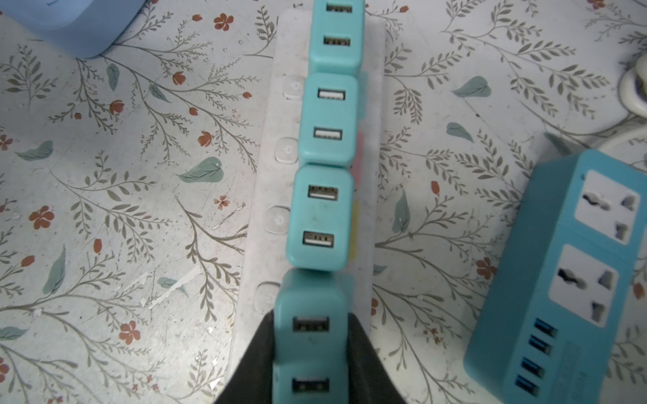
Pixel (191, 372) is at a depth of 0.151 metres.
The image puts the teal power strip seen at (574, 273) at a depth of 0.133 metres.
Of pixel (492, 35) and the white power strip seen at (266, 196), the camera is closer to the white power strip seen at (266, 196).
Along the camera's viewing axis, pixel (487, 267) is 0.163 metres out.
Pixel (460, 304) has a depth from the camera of 0.159 metres.
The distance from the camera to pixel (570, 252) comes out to 0.135 metres.
